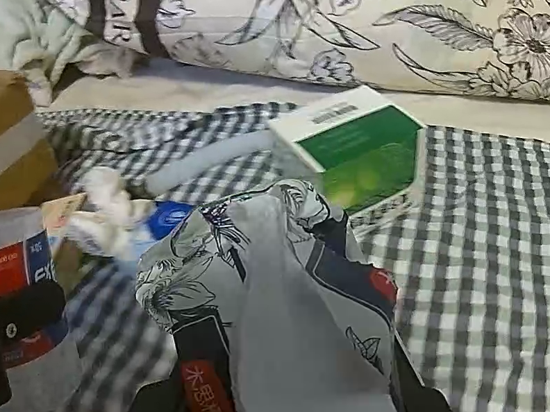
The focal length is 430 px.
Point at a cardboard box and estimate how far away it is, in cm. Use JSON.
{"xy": [355, 143], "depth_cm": 27.5}
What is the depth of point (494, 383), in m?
0.222
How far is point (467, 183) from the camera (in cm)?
35.5
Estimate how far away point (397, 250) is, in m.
0.304
